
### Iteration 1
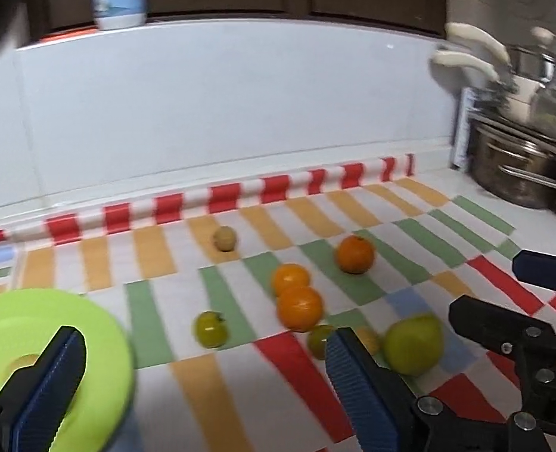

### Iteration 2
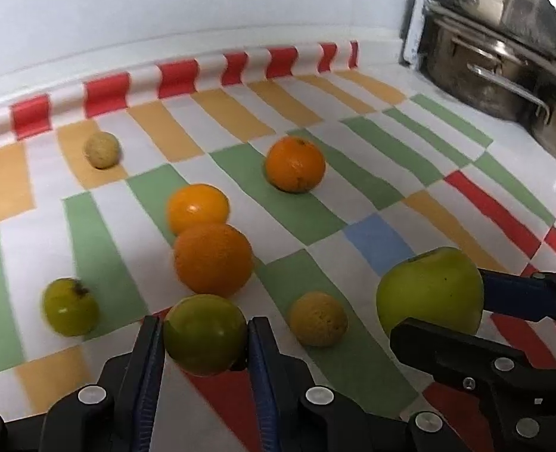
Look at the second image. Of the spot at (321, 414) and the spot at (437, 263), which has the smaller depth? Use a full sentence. Comparing how far the spot at (321, 414) and the spot at (437, 263) are from the camera, the nearer is the spot at (321, 414).
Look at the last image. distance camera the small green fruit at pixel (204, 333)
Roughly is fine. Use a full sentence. The small green fruit at pixel (204, 333) is at a depth of 11 cm.
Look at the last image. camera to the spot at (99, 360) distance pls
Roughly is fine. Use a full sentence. From where the picture was taken, the spot at (99, 360) is about 15 cm away.
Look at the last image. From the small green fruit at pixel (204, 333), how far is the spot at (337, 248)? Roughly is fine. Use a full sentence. The straight-line distance between the small green fruit at pixel (204, 333) and the spot at (337, 248) is 13 cm.
